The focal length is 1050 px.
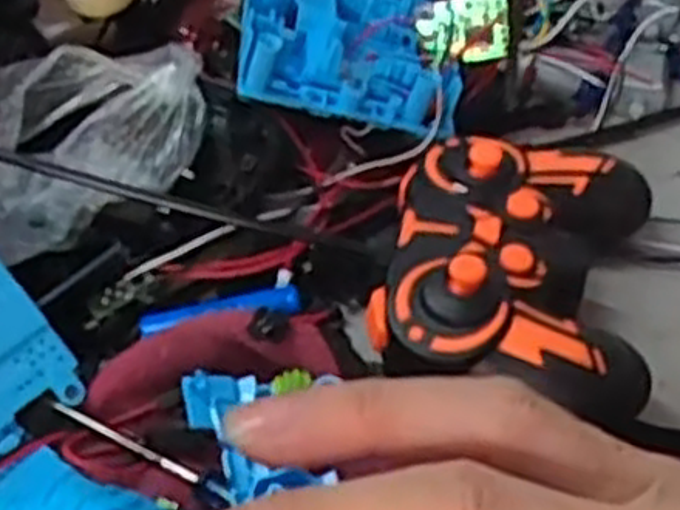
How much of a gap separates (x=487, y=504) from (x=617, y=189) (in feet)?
0.583

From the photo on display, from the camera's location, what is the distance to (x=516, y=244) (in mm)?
304

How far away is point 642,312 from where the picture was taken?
33.2cm

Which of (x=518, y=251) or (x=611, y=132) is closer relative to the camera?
(x=518, y=251)

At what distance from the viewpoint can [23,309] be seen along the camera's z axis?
30.7 cm

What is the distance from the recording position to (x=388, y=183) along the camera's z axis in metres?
0.349

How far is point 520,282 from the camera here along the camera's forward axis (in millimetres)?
299

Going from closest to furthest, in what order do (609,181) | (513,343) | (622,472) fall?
(622,472), (513,343), (609,181)

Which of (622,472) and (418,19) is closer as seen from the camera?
(622,472)

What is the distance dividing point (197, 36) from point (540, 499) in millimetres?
262

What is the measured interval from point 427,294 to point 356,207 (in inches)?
2.42

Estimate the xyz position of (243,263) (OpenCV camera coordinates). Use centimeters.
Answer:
(-3.1, 0.3, 33.2)

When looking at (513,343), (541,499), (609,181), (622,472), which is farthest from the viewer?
(609,181)

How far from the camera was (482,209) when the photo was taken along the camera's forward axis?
317mm

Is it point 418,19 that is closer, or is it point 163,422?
point 163,422

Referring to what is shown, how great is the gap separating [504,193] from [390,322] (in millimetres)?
59

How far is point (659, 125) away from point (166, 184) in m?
0.177

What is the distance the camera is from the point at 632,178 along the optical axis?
13.34 inches

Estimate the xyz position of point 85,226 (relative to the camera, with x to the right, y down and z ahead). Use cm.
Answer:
(-8.4, -1.0, 34.5)

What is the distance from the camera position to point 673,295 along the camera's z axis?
335 mm

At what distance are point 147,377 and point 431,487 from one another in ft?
0.493

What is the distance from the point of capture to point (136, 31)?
39.9 cm

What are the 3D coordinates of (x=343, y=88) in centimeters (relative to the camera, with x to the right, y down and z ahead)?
(0.1, -5.4, 34.2)
